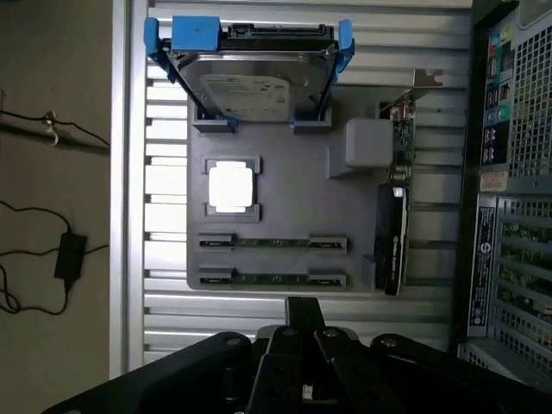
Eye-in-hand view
Is the separation between the grey plastic holder tray at (293, 197) and the camera under 76 centimetres?

Yes.

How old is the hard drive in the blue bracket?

I can't tell the hard drive's age from the photo.

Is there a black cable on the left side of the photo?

Yes, there is.

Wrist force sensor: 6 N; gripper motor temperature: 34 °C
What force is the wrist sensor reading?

The wrist force sensor reads 6 N.

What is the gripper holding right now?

The gripper doesn't appear to be holding anything.

What's the distance from my viewpoint to the ram at (272, 279) (centimetres)? No need to be exact. Say it as you would aloud.

Thirty-five centimetres.

The slatted metal table at (206, 307) — depth (centimetres)? No need to be exact. Say it as you would aloud.

Thirty-six centimetres.

